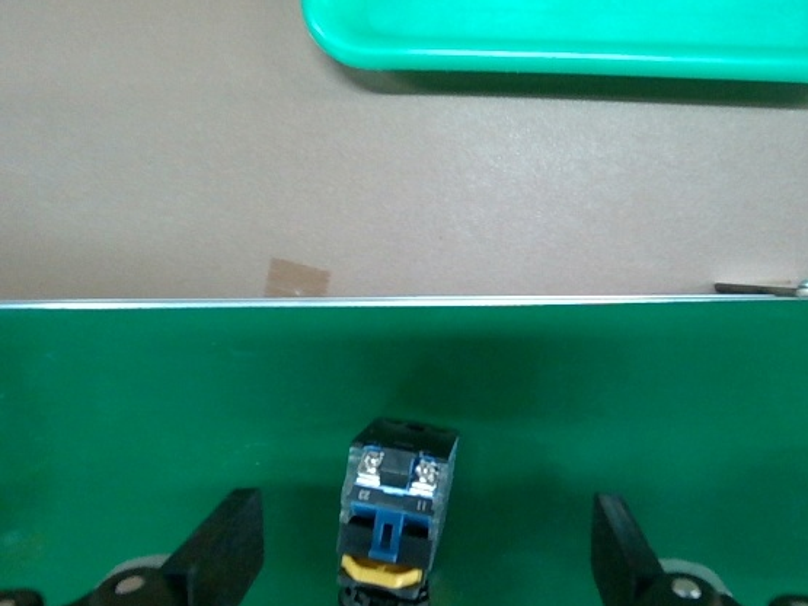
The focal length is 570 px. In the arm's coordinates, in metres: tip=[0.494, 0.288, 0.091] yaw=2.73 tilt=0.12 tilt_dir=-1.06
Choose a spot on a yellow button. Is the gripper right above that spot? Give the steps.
Yellow button: at (392, 526)
Spot straight below the gripper: (432, 507)
Gap right in the image ≈ -0.008 m
Gap up in the image ≈ 0.001 m
Image right, in the arm's axes = (cos(yaw), sin(yaw)) = (cos(2.73), sin(2.73)) = (-0.916, 0.400)
Image up, in the arm's axes = (-sin(yaw), cos(yaw)) = (-0.400, -0.916)
Move = gap right × image right + gap up × image up = -0.008 × (-0.916, 0.400) + 0.001 × (-0.400, -0.916) = (0.007, -0.004) m
Target = tip + move = (0.494, 0.288) + (0.007, -0.004) = (0.501, 0.284) m
Distance to move = √(0.007² + (-0.004)²) = 0.008 m
Lined up (within 0.02 m)? 0.008 < 0.02, so yes
